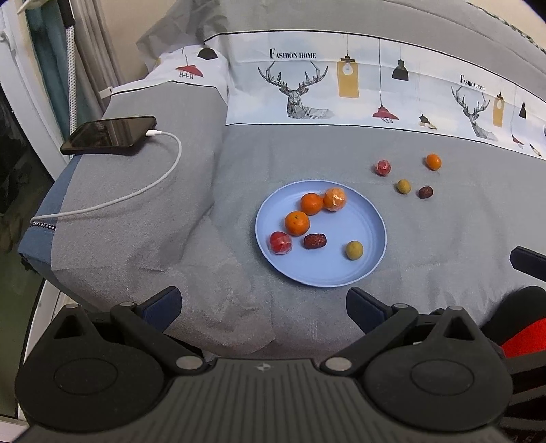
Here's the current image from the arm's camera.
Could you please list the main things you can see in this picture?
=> I can see a plate, several small fruits, a phone with a white cable, grey fabric, a patterned strip with deer heads, and black gripper parts.
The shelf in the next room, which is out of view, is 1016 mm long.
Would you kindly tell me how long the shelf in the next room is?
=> The shelf in the next room is 1016 mm long.
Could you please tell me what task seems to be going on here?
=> Small fruits seem to be being gathered onto a plate, with some still lying beside it.
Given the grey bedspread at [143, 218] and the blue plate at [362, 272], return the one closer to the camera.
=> the grey bedspread
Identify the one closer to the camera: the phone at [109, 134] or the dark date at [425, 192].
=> the phone
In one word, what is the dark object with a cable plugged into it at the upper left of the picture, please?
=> Phone
